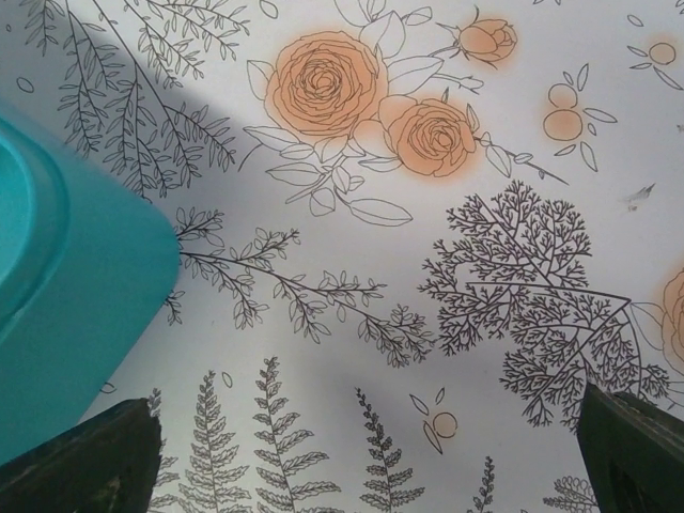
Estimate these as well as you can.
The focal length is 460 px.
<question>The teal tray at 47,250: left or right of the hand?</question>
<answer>left</answer>
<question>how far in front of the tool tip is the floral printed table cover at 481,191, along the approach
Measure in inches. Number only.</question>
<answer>2.8</answer>
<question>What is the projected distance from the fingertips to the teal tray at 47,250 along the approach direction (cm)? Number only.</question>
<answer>1.1</answer>
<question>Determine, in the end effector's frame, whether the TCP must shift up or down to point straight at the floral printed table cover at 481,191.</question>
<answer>up</answer>
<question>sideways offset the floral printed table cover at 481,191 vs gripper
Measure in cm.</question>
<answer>right 3.2</answer>
